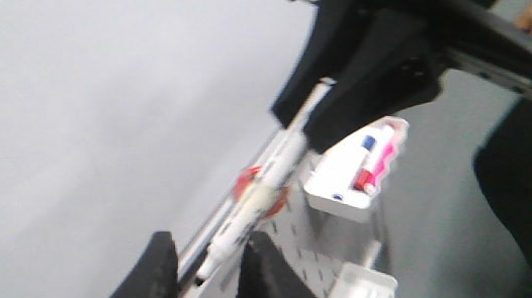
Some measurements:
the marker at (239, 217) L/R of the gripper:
right
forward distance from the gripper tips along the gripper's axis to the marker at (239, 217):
4.6 inches
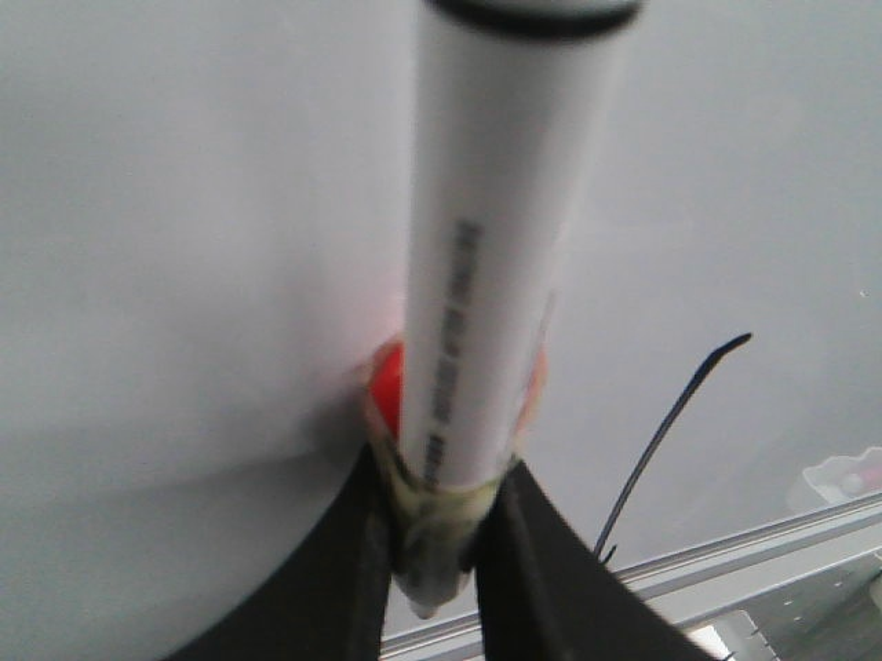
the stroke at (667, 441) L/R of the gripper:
right
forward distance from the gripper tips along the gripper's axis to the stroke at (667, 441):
1.8 inches
